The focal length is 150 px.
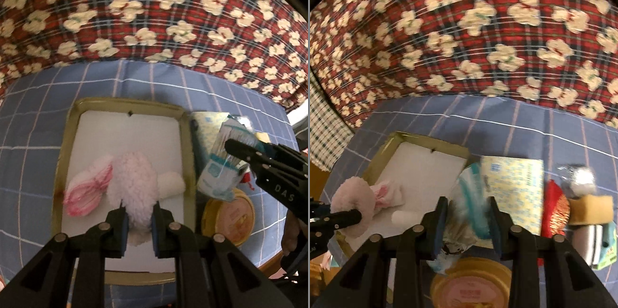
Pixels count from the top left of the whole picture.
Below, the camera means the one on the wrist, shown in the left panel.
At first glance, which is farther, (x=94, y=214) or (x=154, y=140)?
(x=154, y=140)

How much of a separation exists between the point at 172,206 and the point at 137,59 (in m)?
0.384

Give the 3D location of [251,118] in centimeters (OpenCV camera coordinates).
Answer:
(30.8, -11.3, 37.3)

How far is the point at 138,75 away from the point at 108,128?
18.0cm

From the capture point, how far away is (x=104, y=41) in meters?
0.264

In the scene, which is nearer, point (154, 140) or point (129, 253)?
point (129, 253)

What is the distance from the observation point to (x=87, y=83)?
0.963 ft

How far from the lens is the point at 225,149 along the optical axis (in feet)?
0.530

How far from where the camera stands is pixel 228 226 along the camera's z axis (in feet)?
0.609

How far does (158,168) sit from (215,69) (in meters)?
0.397

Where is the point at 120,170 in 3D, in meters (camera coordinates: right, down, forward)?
(-0.026, 0.013, 0.108)

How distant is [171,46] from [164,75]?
9.0cm

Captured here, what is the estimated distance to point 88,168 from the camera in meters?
0.187

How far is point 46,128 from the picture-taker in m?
0.233

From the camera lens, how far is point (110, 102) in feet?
0.785

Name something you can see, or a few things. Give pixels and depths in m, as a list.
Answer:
- tray [187,151]: 0.230 m

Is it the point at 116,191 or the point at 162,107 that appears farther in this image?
the point at 162,107

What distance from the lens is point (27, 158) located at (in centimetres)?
20.2
